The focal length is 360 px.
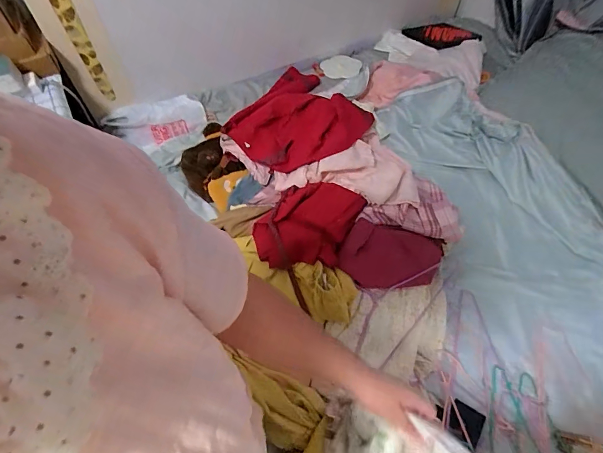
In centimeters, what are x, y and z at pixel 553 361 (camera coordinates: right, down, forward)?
(57.4, 30.7, 81.7)

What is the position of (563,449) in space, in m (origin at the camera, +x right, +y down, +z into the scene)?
(0.528, 0.447, 0.720)

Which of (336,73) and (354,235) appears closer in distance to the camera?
(354,235)

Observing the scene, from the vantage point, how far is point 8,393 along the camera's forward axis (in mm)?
141

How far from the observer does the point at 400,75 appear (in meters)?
1.226

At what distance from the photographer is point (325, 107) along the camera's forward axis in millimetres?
1049

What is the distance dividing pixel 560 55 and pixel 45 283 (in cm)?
148.6

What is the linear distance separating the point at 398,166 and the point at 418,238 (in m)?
0.230

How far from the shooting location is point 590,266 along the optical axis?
3.032ft

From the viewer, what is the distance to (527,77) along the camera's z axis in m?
1.231

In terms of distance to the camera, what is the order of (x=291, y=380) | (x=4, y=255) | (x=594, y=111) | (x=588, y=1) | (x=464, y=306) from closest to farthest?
(x=4, y=255), (x=291, y=380), (x=464, y=306), (x=588, y=1), (x=594, y=111)

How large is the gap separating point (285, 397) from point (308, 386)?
2.41 inches

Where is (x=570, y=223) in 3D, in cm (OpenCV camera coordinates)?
(74.2, -0.9, 98.9)

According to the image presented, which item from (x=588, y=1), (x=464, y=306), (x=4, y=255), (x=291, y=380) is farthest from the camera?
(x=588, y=1)

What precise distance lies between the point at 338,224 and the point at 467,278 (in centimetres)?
37.6

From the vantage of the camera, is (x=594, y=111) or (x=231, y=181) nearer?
(x=231, y=181)

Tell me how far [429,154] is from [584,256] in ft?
1.614

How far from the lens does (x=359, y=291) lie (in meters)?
0.785

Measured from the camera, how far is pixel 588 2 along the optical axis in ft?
3.367

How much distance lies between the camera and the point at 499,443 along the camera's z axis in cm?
72.2

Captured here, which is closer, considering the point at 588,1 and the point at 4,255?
the point at 4,255

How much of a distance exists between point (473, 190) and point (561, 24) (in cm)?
58.7

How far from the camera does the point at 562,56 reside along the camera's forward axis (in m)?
1.150
